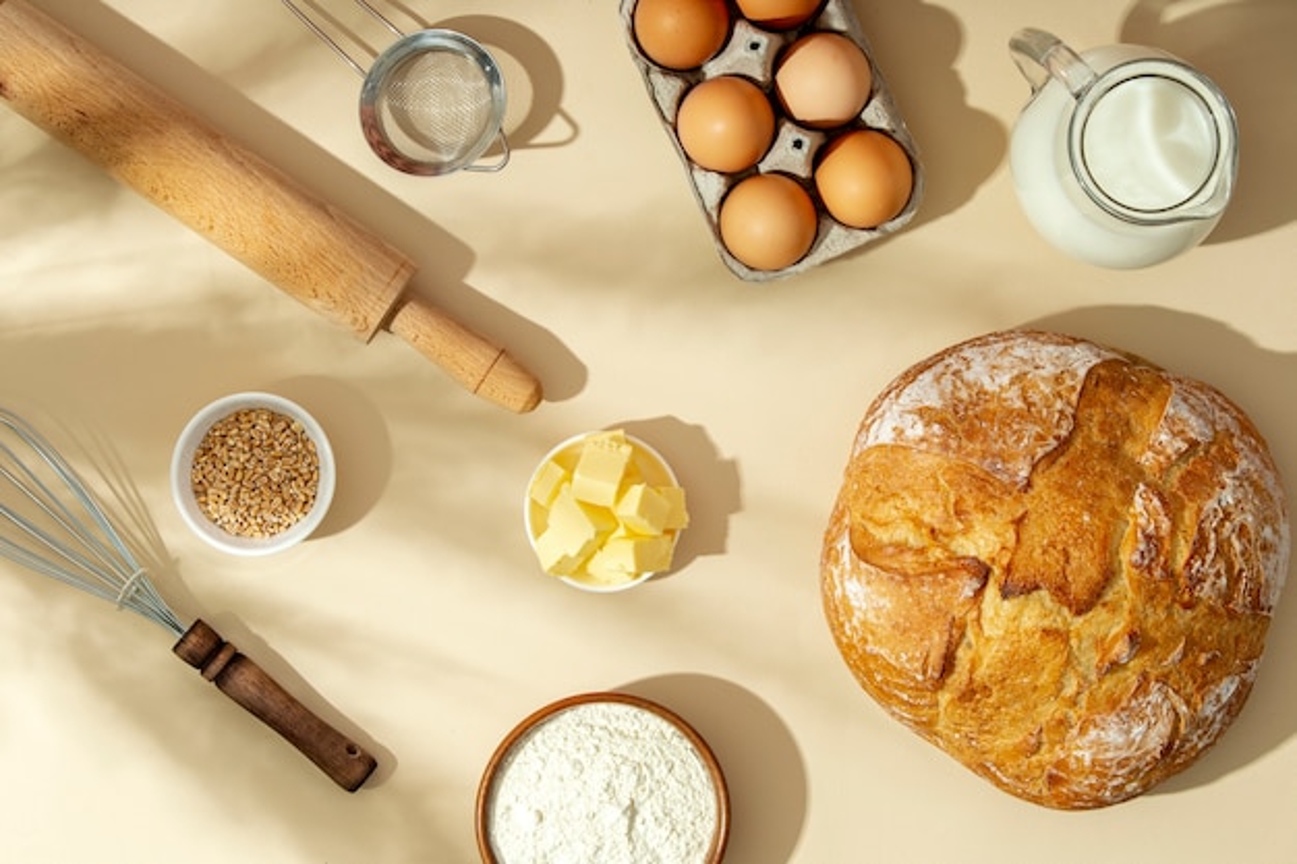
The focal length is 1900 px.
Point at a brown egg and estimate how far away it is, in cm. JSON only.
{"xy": [865, 179], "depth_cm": 83.3}
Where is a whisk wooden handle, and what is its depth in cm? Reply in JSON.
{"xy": [274, 705], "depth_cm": 87.7}
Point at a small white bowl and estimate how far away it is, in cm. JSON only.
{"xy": [187, 483], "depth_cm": 87.7}
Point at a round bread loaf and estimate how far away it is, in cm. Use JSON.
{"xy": [1057, 564], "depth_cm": 78.0}
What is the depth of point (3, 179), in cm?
90.1
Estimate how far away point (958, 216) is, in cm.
89.4
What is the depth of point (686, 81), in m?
0.862
